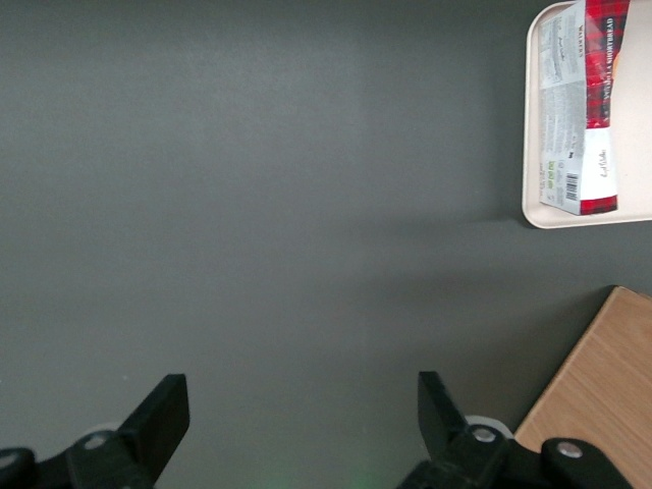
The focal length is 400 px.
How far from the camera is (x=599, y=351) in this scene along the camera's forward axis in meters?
0.52

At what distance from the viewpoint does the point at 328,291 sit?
0.57 metres

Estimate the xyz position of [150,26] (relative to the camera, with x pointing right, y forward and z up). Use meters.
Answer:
(-0.220, 0.483, 0.274)

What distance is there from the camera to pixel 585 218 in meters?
0.52

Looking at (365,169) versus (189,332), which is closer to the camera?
(365,169)

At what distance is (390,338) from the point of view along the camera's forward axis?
586 mm

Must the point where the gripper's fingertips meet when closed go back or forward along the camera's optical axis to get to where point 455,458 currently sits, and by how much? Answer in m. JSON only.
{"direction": "back", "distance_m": 0.071}

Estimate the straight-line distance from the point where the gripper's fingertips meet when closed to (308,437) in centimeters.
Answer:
54.2

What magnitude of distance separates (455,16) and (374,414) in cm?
56.5

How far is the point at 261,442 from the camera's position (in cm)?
64.9

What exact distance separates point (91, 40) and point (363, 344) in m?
0.54

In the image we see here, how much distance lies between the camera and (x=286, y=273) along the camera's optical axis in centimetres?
56.5

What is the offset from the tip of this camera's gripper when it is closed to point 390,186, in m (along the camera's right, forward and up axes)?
(0.094, 0.360, 0.136)

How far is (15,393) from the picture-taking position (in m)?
0.64

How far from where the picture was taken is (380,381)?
0.61 meters

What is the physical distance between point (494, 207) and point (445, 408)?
18.11 inches

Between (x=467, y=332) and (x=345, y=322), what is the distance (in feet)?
0.58

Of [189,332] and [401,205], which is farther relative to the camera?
[189,332]

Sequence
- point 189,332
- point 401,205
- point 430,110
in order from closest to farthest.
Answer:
1. point 430,110
2. point 401,205
3. point 189,332

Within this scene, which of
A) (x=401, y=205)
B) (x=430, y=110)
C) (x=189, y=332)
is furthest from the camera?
(x=189, y=332)

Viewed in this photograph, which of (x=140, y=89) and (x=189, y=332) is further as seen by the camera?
(x=189, y=332)

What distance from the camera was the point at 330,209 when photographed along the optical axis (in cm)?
53.6

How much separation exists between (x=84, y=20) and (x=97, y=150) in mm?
155

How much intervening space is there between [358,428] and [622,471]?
343 millimetres

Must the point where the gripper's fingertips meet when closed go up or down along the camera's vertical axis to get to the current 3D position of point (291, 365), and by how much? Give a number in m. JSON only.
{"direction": "down", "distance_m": 0.125}

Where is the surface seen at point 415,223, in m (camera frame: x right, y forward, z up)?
(0.117, 0.536, 0.036)

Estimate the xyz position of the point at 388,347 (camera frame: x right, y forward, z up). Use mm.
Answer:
(89, 590, -147)
